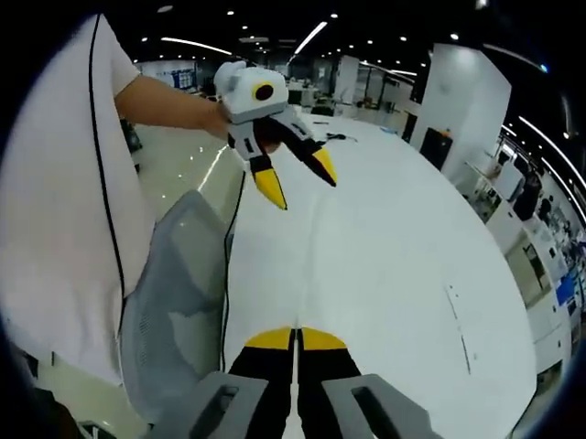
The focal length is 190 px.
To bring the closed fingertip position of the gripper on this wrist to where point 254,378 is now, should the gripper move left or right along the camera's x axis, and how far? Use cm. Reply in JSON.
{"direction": "left", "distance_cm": 2.6}

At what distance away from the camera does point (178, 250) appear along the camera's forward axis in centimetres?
32.2

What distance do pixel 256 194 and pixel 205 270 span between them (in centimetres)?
31.1

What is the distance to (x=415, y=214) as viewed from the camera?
615mm

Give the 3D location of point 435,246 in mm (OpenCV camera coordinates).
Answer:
(465, 37, 515)

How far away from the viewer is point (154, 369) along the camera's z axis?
16.3 cm

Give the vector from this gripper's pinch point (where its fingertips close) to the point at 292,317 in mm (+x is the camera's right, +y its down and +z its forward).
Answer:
(-15, 106, 226)

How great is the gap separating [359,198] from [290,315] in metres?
0.457

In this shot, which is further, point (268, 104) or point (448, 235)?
point (448, 235)

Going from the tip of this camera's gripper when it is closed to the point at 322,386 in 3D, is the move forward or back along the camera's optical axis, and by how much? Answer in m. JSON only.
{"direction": "back", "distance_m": 0.075}

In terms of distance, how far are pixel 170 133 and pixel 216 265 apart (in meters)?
4.986

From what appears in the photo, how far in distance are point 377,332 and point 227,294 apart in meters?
0.321

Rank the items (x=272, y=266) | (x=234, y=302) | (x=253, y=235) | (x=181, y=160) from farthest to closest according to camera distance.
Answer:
(x=181, y=160) > (x=253, y=235) > (x=272, y=266) > (x=234, y=302)

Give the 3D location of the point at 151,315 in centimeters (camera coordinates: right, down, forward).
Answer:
(-21.6, 12.2, 21.5)

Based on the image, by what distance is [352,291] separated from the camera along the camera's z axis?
0.402 metres

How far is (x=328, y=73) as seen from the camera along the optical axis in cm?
439.1

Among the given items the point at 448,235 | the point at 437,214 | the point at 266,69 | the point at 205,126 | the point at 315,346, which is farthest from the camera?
the point at 437,214

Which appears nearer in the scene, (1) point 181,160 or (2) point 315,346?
(2) point 315,346

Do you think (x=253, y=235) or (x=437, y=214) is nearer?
(x=253, y=235)

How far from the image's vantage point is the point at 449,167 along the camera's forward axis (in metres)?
1.899

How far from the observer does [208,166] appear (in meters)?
2.530

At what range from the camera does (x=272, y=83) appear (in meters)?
0.171

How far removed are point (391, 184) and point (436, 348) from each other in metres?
0.657

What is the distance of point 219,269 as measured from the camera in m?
0.412

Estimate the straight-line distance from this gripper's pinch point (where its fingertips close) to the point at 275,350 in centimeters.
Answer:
5.4

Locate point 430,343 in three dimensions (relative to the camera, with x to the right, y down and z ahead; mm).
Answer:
(314, 250, 310)

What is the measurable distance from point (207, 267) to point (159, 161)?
3411mm
